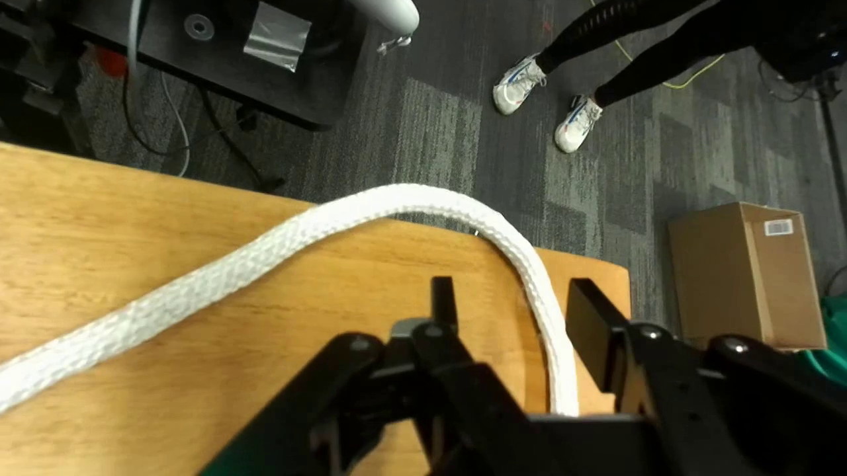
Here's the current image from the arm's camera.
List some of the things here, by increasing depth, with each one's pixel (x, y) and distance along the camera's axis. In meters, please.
white braided rope: [22, 377], 0.154 m
gray metal washer: [198, 26], 0.347 m
clear plastic bag: [276, 36], 0.367 m
black table: [313, 97], 0.377 m
white sneaker: [519, 80], 1.382 m
cardboard box: [745, 269], 1.439 m
white sneaker: [583, 113], 1.466 m

